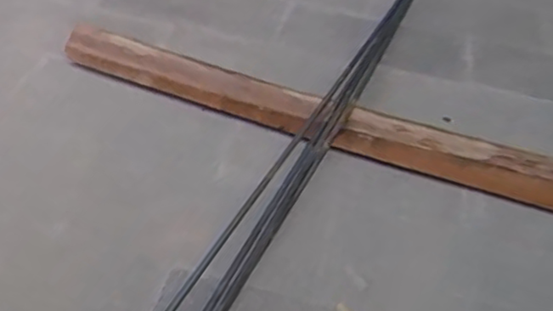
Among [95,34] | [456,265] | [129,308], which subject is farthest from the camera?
[95,34]

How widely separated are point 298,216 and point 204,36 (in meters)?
0.419

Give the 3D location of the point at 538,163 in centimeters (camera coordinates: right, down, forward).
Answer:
(31.4, 1.0, 80.9)

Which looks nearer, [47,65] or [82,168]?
[82,168]

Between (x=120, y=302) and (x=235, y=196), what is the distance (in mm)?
194

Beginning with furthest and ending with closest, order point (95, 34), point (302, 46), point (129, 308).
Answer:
point (302, 46) > point (95, 34) > point (129, 308)

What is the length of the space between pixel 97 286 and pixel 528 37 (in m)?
0.854

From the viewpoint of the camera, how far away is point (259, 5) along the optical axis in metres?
1.116

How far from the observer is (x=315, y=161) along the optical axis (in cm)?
78.7

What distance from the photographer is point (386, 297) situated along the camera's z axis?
684 mm

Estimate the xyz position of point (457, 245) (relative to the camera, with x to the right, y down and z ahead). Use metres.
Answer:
(0.202, 0.101, 0.751)

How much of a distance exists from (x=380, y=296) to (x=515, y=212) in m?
0.229

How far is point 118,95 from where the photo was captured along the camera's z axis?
900 mm

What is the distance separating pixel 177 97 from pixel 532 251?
1.579ft

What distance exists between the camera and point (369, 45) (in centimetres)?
101.6

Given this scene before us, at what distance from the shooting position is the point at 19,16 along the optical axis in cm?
102.3

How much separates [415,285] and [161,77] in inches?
17.26

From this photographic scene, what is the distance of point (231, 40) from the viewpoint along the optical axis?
105.7 cm

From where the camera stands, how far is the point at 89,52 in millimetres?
921

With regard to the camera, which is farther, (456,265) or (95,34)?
(95,34)

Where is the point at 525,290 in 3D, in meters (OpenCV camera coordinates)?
(0.260, 0.141, 0.704)

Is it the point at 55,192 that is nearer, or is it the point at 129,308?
the point at 129,308

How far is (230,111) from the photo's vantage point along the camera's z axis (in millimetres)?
881
